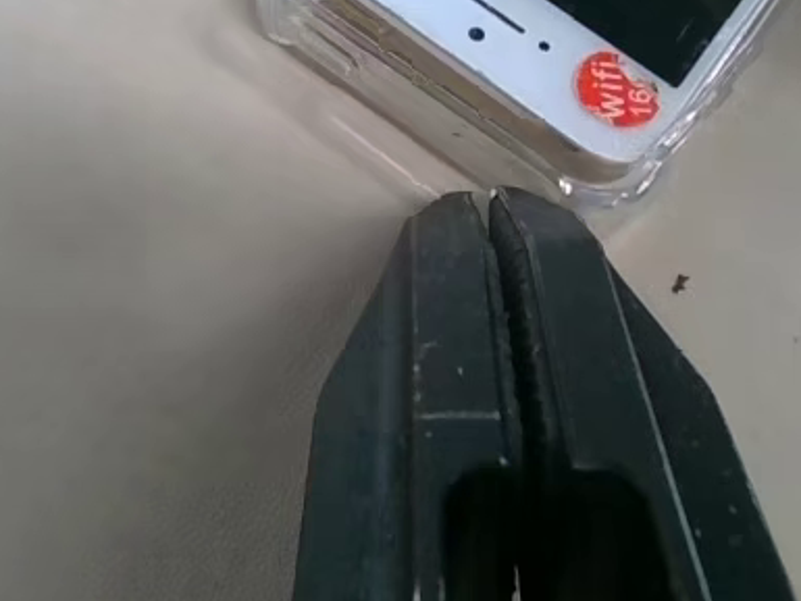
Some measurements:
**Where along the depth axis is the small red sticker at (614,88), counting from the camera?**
10.5 centimetres or so.

